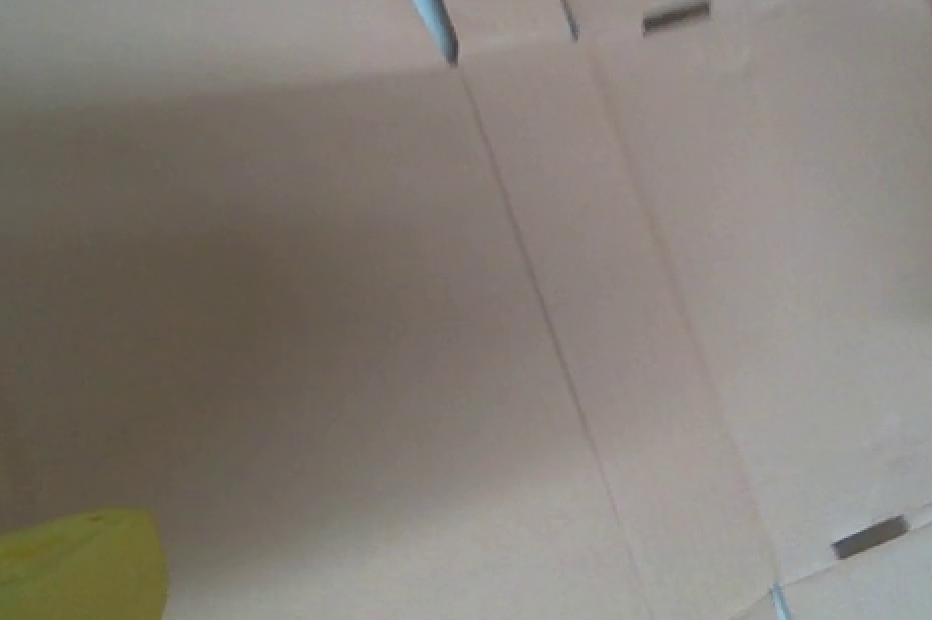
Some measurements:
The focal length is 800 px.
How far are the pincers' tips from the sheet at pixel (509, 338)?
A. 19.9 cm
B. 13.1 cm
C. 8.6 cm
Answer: C.
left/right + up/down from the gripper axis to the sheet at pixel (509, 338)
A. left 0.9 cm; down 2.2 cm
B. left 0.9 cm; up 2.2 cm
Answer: A.
